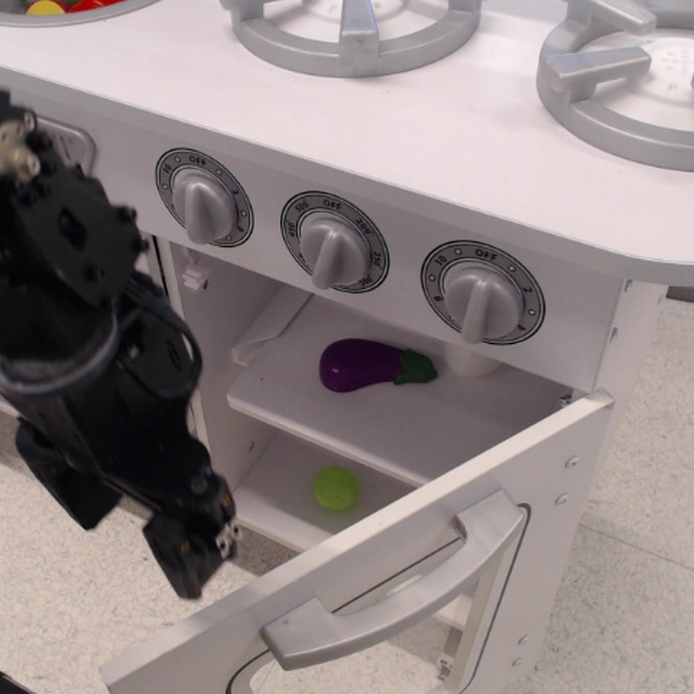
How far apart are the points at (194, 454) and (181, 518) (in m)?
0.02
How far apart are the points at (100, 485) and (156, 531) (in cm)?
7.0
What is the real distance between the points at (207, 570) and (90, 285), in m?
0.13
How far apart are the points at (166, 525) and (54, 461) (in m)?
0.06
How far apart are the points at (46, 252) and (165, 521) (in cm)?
10.3
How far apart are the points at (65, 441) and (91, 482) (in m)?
0.06
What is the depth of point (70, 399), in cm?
25.4
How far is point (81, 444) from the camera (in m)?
0.27
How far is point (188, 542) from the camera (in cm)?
28.3
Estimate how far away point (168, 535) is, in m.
0.28
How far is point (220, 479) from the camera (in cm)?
28.8
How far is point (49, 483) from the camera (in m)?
0.32
